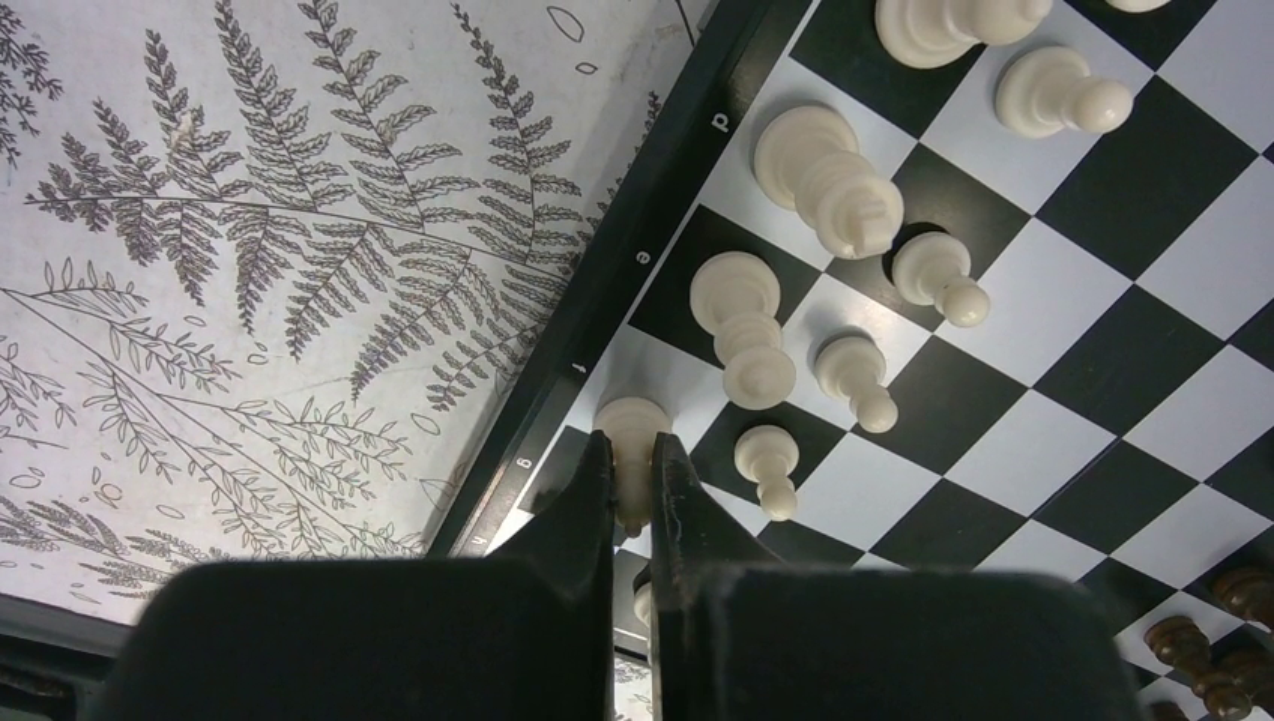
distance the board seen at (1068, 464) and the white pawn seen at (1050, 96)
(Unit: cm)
10.1
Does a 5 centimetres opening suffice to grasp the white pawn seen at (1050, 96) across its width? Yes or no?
Yes.
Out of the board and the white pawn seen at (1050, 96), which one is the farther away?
board
